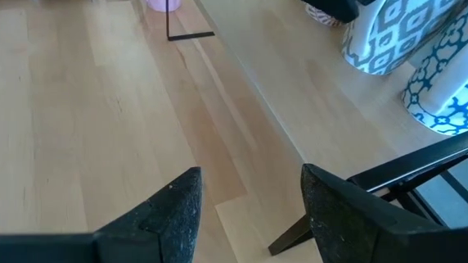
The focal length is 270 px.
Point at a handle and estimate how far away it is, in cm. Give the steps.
Pixel: (465, 64)
Opposite edges: (447, 64), (466, 83)
Span in pixels = √((466 - 447)² + (83 - 64)²) = 27 px
True span ≈ 1.9 cm
Distance from the camera = focal length · true span / span in pixels = 270 · 1.9 / 27 = 19.0 cm
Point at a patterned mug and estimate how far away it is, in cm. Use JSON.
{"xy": [444, 93], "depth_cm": 21.2}
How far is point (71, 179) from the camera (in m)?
0.32
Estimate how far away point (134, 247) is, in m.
0.05
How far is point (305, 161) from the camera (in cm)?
19.9
